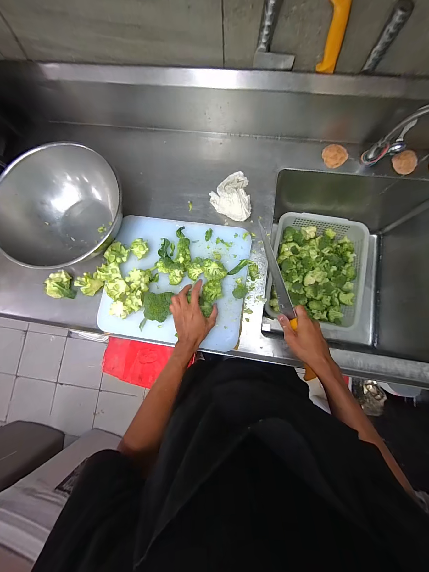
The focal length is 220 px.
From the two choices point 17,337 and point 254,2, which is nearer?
point 254,2

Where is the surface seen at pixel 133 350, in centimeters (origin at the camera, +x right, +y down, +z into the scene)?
(-40.2, 32.3, 107.5)

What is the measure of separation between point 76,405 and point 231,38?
1.89 metres

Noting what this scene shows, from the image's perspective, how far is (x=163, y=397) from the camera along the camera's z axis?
1.408 ft

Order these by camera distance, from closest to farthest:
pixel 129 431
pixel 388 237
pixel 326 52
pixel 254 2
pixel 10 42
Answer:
pixel 129 431 < pixel 254 2 < pixel 326 52 < pixel 10 42 < pixel 388 237

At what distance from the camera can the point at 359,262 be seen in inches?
33.53

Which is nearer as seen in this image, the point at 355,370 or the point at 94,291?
the point at 355,370

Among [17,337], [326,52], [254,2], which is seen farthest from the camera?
[17,337]

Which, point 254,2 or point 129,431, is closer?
point 129,431

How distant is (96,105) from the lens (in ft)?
2.20

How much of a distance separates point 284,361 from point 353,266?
0.54 m

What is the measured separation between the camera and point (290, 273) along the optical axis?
859 millimetres

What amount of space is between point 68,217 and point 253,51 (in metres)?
0.66

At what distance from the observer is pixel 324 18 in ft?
1.41

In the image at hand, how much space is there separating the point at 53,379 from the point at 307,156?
2.09 metres

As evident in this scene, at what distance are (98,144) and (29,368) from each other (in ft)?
5.43

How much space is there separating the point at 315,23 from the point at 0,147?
909mm

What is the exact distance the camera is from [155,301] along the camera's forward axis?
553 millimetres

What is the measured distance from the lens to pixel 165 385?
1.457 ft

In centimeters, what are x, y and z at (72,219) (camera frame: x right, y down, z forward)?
(-44.7, -21.0, 67.9)

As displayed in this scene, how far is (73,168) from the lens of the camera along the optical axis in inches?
23.09

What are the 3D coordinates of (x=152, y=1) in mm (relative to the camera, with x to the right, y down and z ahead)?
(-128, -583, 444)

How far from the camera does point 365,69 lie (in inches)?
19.35
